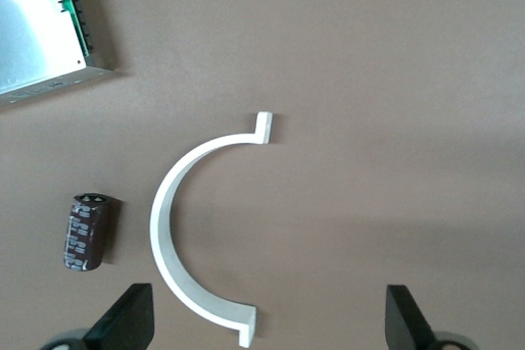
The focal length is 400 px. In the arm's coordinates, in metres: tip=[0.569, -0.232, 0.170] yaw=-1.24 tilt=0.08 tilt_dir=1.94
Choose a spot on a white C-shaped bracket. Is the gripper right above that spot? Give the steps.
White C-shaped bracket: pixel (235, 315)
Where the gripper would land: (298, 210)
Gap right in the image: about -0.055 m
Gap up in the image: about -0.089 m
Image right, in the arm's axes = (cos(yaw), sin(yaw)) = (cos(-1.24), sin(-1.24)) = (0.325, -0.946)
Image up, in the arm's axes = (-sin(yaw), cos(yaw)) = (0.946, 0.325)
Move = gap right * image right + gap up * image up = -0.055 * (0.325, -0.946) + (-0.089) * (0.946, 0.325) = (-0.102, 0.023) m
Target = tip + move = (0.569, -0.232) + (-0.102, 0.023) = (0.467, -0.209) m
Length of the move = sqrt((-0.102)^2 + 0.023^2) = 0.105 m
Lined up (within 0.02 m)? 0.105 >= 0.02, so no
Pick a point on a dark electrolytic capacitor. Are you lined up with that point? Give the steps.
Dark electrolytic capacitor: pixel (90, 210)
Where the gripper would land: (298, 210)
Gap right in the image: about -0.172 m
Gap up in the image: about 0.005 m
Image right, in the arm's axes = (cos(yaw), sin(yaw)) = (cos(-1.24), sin(-1.24)) = (0.325, -0.946)
Image up, in the arm's axes = (-sin(yaw), cos(yaw)) = (0.946, 0.325)
Move = gap right * image right + gap up * image up = -0.172 * (0.325, -0.946) + 0.005 * (0.946, 0.325) = (-0.051, 0.164) m
Target = tip + move = (0.569, -0.232) + (-0.051, 0.164) = (0.518, -0.068) m
Length of the move = sqrt((-0.051)^2 + 0.164^2) = 0.172 m
Lined up (within 0.02 m)? 0.172 >= 0.02, so no
